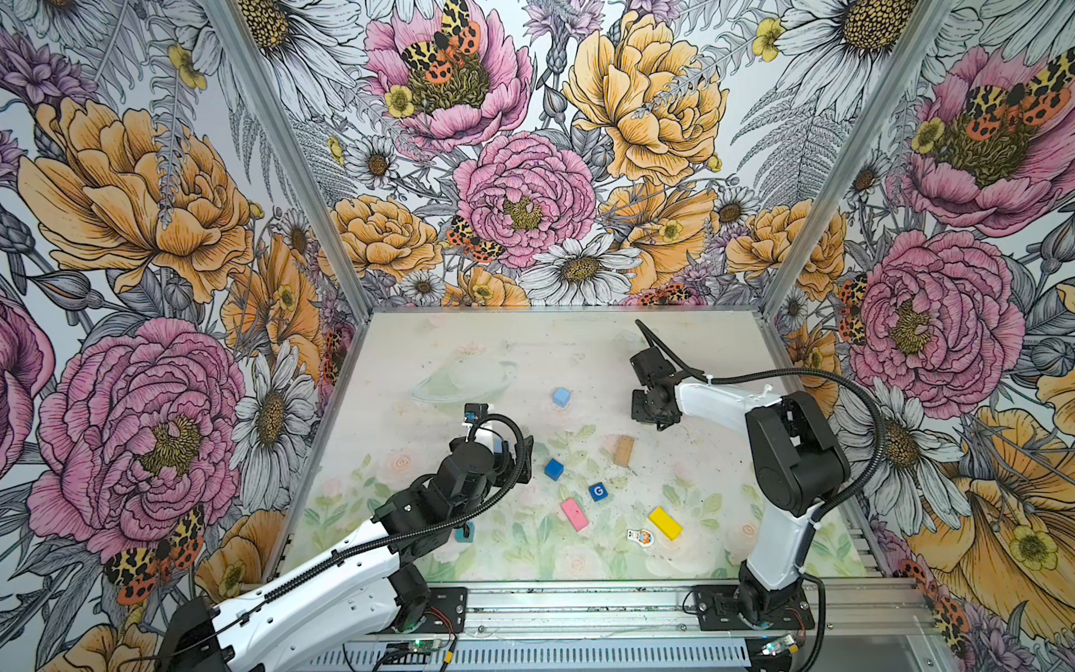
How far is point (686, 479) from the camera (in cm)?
91.2
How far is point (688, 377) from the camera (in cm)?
71.9
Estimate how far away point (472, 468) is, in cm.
56.6
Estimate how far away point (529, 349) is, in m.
1.14
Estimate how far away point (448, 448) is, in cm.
96.2
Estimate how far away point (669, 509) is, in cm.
87.2
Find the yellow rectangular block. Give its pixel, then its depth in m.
(659, 513), 0.859 m
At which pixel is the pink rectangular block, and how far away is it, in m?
(572, 508), 0.864 m
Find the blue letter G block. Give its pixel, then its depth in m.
(597, 491), 0.882 m
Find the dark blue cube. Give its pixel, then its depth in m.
(553, 469), 0.913 m
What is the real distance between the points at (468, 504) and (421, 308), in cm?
82.0
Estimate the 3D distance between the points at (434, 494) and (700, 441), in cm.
63.4
